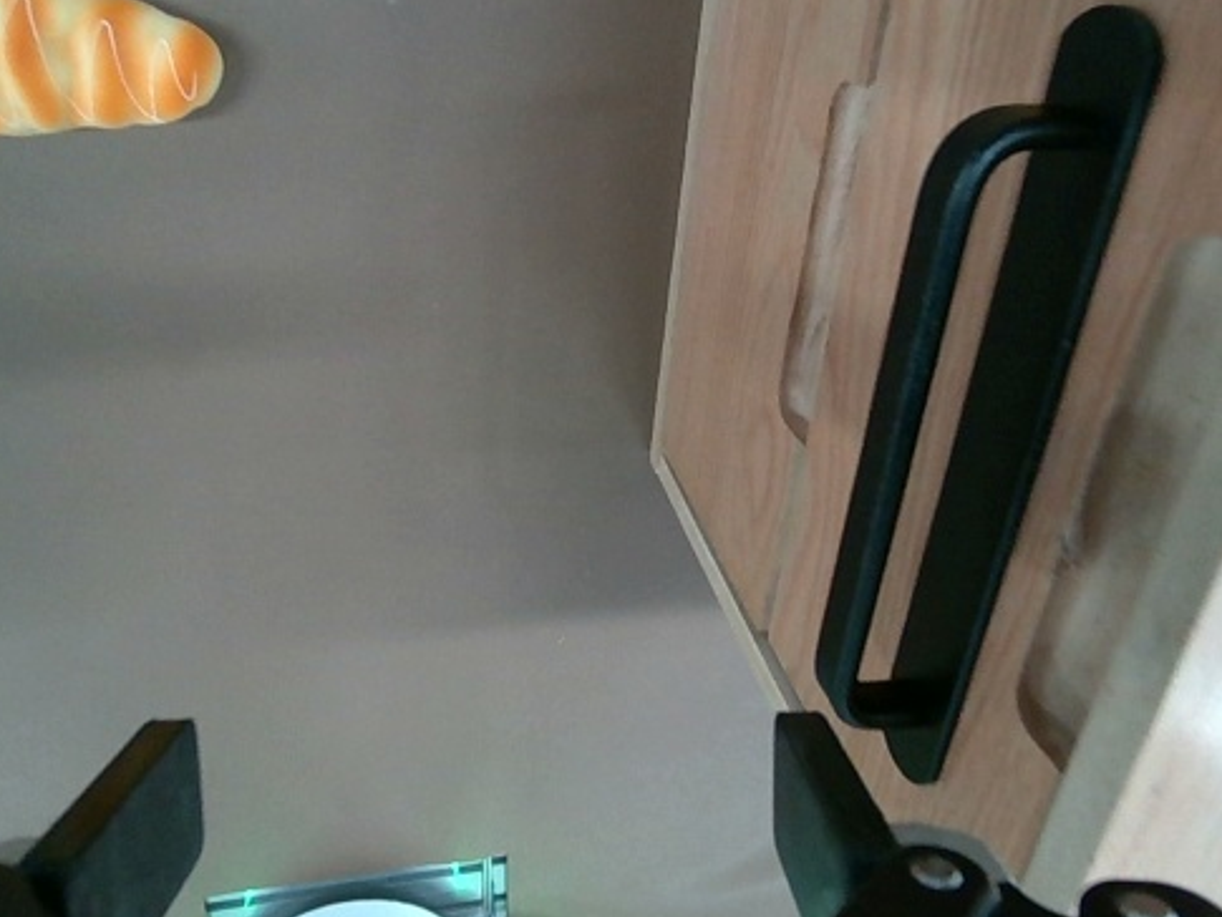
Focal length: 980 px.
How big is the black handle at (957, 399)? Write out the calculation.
Real span ≈ 18.1 cm
Edge pixels: (858, 723), (1074, 20)
Apparent span = √((1074 − 858)² + (723 − 20)²) = 735 px
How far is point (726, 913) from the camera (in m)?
0.721
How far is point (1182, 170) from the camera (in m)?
0.182
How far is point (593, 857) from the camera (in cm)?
66.9
